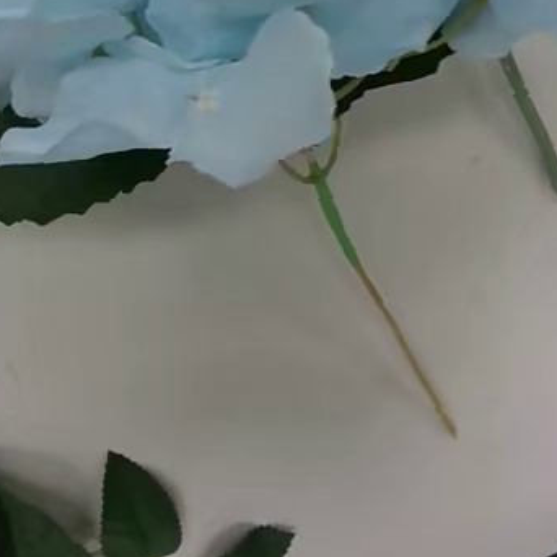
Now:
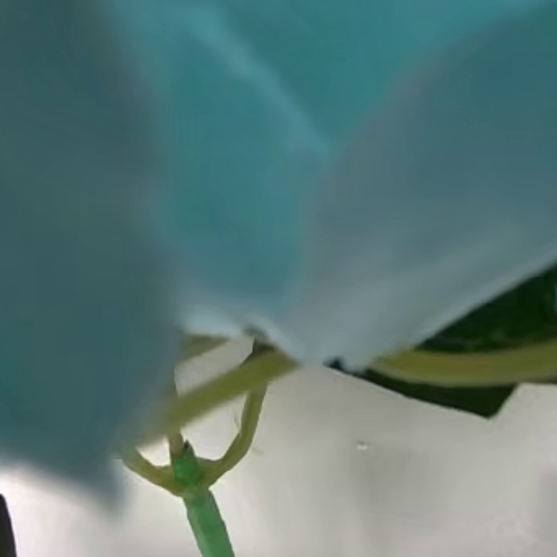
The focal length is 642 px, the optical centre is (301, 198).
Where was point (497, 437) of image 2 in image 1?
[418, 150]
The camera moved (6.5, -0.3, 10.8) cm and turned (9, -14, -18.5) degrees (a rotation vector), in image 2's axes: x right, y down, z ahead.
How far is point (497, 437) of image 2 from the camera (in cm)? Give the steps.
Same point in image 1: (418, 150)
Lens distortion: small
Corrected for the turn = (418, 150) rotated by (-9, 14, 18.5) degrees = (583, 320)
Shift in y = 320 - 437 = -117 px
Pixels from centre = 320 - 198 = 122 px
Depth = (focal length × move down - pixels from centre × move ahead) / shift = (642 × (-0.3) - 122 × 10.8) / (-117) = (-192.6 - 1317.6) / (-117) = -1510.2 / (-117) = 12.9 cm
